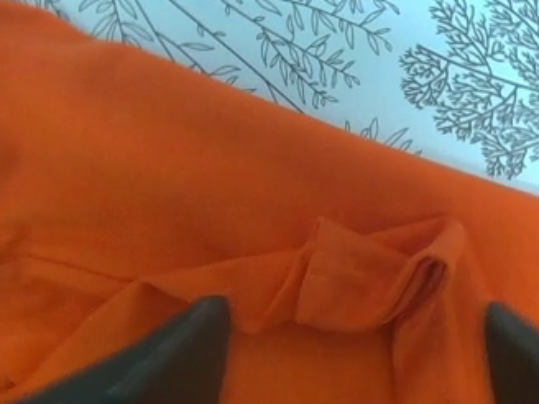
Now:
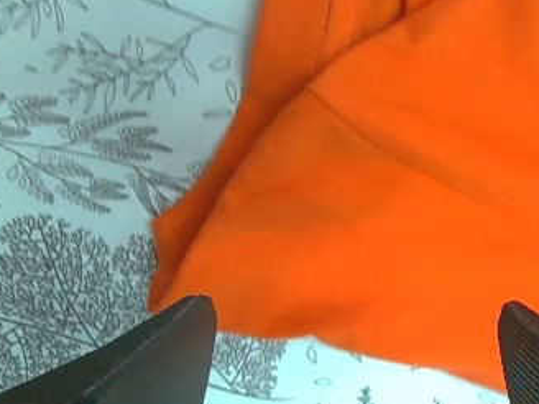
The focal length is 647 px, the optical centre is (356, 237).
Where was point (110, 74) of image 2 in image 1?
out of view
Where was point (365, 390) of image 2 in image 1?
out of view
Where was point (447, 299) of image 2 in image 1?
out of view
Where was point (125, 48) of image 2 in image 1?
out of view
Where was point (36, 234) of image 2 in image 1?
out of view
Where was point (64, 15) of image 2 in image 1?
out of view
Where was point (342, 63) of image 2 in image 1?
out of view
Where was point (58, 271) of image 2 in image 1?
out of view
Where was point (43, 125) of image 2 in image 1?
out of view
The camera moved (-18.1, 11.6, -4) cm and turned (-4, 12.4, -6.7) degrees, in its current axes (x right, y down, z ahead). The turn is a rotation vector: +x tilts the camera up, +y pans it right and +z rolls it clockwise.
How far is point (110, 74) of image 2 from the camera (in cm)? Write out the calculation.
Same point in image 1: out of view, so can't triangulate
Estimated depth: about 20.6 cm
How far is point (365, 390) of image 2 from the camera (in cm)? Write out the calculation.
Same point in image 1: out of view, so can't triangulate
Estimated depth: about 24.9 cm
